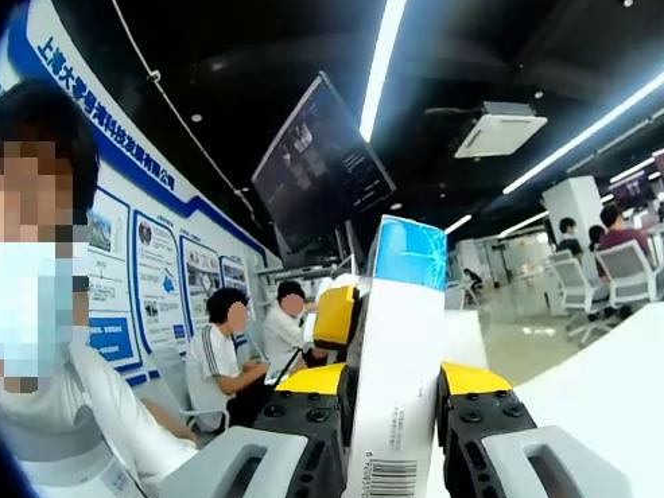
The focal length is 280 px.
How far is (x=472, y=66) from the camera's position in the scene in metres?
1.99

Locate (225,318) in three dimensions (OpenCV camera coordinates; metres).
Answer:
(-0.670, 0.422, 1.651)

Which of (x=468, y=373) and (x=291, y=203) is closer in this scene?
(x=468, y=373)

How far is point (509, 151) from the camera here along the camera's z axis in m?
3.07

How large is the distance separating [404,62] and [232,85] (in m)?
1.50

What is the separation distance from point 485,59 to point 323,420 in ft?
9.35

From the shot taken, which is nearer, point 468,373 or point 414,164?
point 468,373

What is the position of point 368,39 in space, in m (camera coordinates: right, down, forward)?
(0.192, -1.576, 1.729)

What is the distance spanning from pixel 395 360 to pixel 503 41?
9.042 feet

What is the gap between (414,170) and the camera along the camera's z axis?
3901mm

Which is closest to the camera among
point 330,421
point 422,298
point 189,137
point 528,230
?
point 330,421

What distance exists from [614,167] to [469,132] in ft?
12.43

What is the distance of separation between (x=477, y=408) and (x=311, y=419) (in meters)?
0.05

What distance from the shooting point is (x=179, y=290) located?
2378mm

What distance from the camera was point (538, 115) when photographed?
253.8 centimetres

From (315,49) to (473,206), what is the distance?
13.983 ft

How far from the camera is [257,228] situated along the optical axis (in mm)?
5049

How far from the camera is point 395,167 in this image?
378.3cm

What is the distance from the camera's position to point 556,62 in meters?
1.69

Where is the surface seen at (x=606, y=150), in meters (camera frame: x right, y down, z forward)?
(4.470, -1.679, 2.881)

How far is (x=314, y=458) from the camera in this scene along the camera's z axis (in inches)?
2.27

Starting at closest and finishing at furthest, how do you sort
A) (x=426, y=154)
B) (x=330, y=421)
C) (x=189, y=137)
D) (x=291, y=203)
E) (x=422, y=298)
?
1. (x=330, y=421)
2. (x=422, y=298)
3. (x=291, y=203)
4. (x=189, y=137)
5. (x=426, y=154)

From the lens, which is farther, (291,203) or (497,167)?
(497,167)
